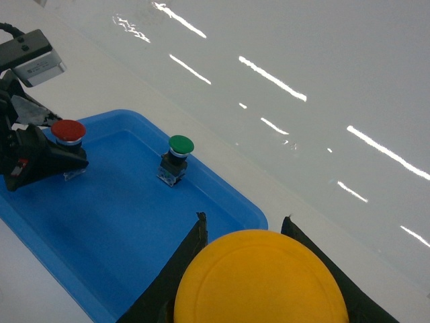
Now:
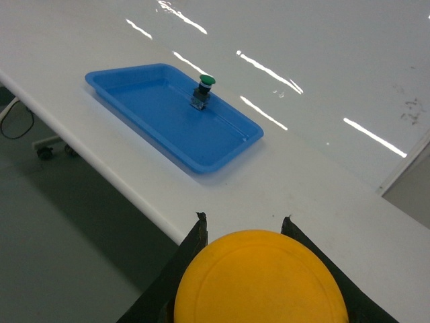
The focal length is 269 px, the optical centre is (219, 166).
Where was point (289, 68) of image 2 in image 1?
[303, 110]
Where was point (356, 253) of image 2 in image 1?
out of view
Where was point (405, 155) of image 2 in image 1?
out of view
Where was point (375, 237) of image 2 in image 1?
out of view
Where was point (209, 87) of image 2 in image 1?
[184, 155]
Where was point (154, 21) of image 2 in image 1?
[120, 38]
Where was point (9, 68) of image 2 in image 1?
out of view
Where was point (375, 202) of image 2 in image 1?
out of view
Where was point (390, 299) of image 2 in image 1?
out of view
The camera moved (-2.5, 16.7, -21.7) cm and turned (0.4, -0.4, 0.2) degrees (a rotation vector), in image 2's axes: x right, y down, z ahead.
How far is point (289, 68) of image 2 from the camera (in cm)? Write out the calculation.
Match in image 1: (303, 110)
Lens distortion: small
With the camera's turn undone = (303, 110) rotated by (-0.4, 0.4, -0.2) degrees = (305, 112)
Shift in y = 112 - 68 = 44 px
Pixels from centre = 112 - 166 = -54 px
Depth = (focal length * move down - pixels from centre * move ahead) / shift = (269 * 16.7 - (-54) * (-21.7)) / 44 = (4492.3 - 1171.8) / 44 = 3320.5 / 44 = 75.5 cm
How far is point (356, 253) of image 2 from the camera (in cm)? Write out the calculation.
Match in image 1: out of view, so can't triangulate
Estimated depth: about 48.9 cm
